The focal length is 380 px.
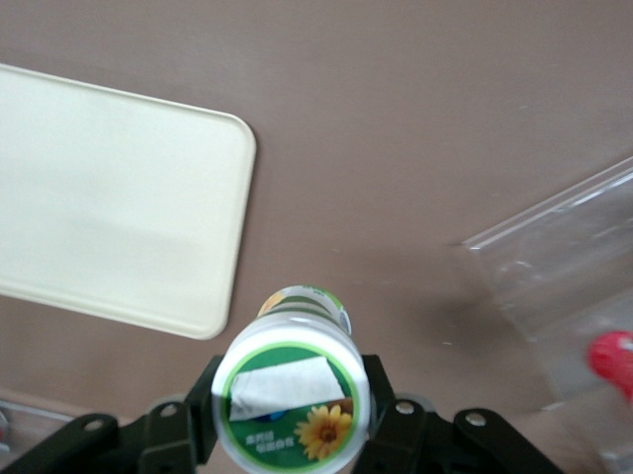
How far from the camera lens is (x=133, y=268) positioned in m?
0.458

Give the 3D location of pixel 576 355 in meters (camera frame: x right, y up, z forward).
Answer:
(0.303, -0.140, 0.448)

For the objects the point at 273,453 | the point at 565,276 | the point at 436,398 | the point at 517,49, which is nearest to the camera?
the point at 273,453

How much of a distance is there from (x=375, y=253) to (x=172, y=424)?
357 millimetres

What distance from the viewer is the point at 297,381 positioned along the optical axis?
12.2cm

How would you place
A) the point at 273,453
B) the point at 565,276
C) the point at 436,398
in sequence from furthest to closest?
the point at 436,398, the point at 565,276, the point at 273,453

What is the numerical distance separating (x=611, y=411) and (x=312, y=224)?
1.409 feet

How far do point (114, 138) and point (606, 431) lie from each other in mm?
685

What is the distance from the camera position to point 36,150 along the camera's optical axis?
1.436ft

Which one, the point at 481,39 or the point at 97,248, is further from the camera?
the point at 97,248

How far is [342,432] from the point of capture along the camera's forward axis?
0.403 ft

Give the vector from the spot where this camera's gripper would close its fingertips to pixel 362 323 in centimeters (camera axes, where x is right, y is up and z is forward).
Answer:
(5.9, -5.0, 30.3)

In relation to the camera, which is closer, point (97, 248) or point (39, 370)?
point (97, 248)

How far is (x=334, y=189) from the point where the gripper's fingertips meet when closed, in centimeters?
29.5

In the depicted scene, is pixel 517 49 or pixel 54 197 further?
pixel 54 197

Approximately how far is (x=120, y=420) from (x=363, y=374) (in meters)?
0.512

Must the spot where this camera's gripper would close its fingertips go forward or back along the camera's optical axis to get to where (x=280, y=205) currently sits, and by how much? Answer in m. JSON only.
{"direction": "forward", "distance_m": 0.281}

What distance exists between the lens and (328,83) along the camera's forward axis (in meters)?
0.407

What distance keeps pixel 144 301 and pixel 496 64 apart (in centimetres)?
48.1

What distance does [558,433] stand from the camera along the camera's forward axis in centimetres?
47.0

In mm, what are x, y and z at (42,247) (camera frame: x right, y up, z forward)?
(-340, -12, 460)

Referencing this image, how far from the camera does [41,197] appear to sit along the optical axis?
1.470 feet

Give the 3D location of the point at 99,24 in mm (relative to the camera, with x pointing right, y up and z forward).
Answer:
(-241, 232, 409)

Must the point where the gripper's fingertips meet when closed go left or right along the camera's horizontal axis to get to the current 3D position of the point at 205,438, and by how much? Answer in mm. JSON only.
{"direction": "left", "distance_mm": 25}

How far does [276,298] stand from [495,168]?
324mm

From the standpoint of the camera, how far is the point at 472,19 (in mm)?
387

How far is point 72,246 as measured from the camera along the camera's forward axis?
457 millimetres
